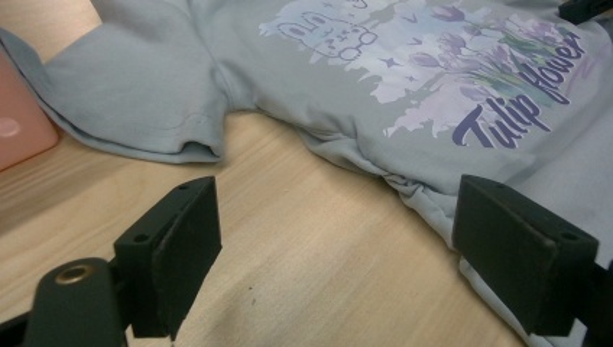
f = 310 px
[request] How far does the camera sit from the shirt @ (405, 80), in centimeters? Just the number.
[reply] 22
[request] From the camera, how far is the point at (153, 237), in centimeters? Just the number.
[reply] 6
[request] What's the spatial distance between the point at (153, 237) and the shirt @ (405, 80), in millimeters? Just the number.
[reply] 201
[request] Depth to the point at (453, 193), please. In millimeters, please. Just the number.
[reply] 142
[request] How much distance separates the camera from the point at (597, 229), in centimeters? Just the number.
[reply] 15
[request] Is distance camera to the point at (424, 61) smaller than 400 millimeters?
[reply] yes
